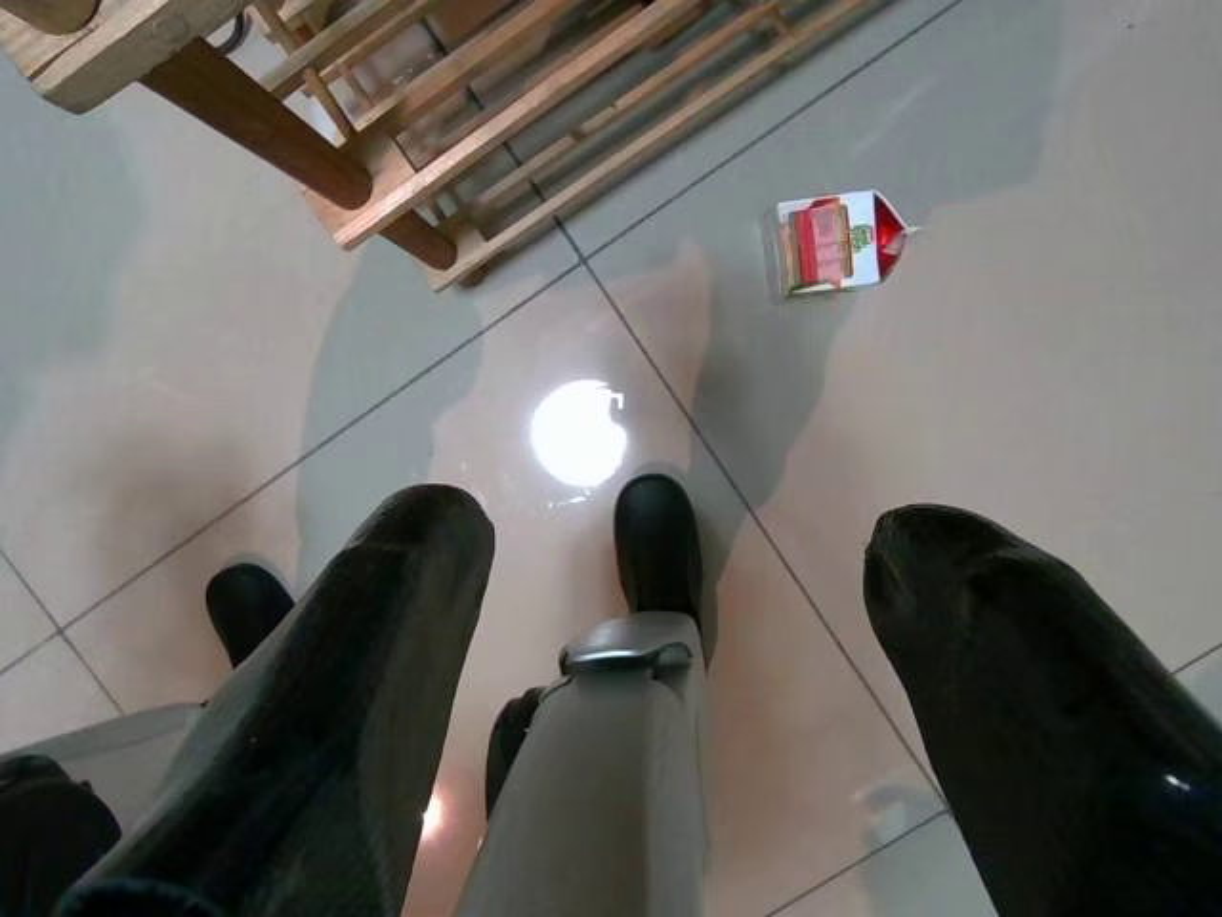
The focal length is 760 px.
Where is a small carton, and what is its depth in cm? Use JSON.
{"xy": [837, 239], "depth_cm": 56.9}
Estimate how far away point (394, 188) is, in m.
0.386
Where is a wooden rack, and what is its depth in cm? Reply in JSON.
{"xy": [562, 94], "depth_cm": 39.0}
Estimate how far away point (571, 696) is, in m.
0.303
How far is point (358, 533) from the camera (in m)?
0.083
